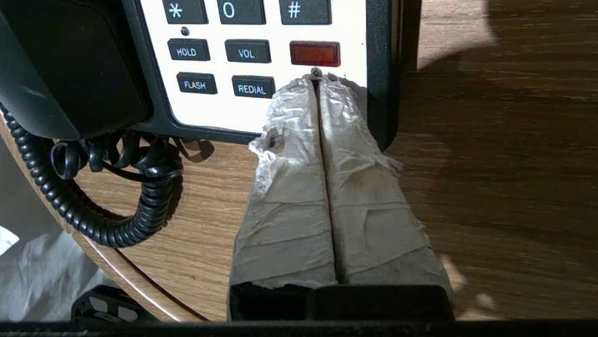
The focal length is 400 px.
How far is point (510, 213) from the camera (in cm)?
14.4
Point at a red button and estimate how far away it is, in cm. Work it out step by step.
Pixel: (315, 54)
Endpoints: (290, 53), (339, 54)
Apparent size = sqrt((339 - 290)**2 + (54 - 53)**2) = 49 px
Real size ~ 1.4 cm
Distance = focal length * real size / apparent size = 400 * 1.4 / 49 = 11.4 cm
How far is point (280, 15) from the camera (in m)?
0.112
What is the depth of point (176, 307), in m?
0.249
